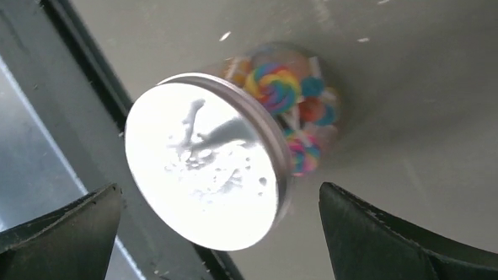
Q: How far left or right of the fingertips is the metal lid? Tell me briefly.
A: Just about 0.004 m to the left.
